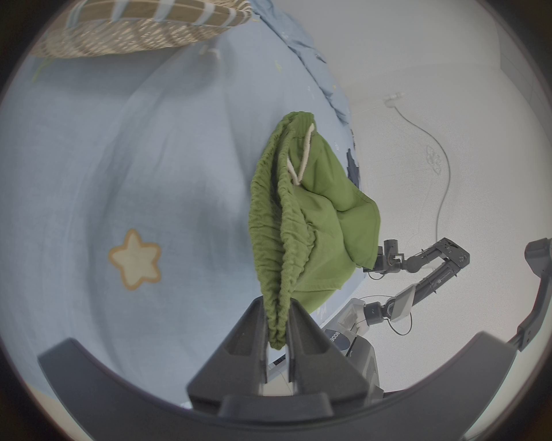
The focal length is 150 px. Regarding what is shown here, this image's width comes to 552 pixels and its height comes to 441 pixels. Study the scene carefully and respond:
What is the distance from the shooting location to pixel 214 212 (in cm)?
12.5

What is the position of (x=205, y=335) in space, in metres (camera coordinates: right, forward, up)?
(-0.059, 0.098, -0.096)

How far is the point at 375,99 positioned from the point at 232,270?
1683 mm

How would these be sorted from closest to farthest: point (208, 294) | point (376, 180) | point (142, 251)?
1. point (142, 251)
2. point (208, 294)
3. point (376, 180)

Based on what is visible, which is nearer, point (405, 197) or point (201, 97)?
point (201, 97)

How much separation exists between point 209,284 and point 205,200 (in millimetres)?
71

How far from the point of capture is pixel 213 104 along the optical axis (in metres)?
0.128

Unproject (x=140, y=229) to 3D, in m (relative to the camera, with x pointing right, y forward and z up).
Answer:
(-0.091, 0.078, -0.006)

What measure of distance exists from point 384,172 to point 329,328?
1.027 metres

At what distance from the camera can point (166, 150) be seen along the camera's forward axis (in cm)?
9.5

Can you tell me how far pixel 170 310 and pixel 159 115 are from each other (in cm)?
15.3

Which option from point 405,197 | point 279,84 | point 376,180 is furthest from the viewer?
point 376,180

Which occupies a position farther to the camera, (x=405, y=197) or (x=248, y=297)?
(x=405, y=197)

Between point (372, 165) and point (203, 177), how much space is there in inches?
46.02

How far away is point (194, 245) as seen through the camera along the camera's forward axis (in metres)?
0.108

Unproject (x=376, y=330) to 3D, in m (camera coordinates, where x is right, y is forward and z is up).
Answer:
(0.641, 0.699, -0.703)

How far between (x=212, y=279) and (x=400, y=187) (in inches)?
44.19

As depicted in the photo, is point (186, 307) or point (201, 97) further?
point (201, 97)

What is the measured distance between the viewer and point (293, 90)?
29.6 centimetres

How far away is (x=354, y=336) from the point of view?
0.836 feet

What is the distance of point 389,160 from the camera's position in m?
0.845

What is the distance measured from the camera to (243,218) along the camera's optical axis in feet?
0.494

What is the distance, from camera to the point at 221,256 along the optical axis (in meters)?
0.125
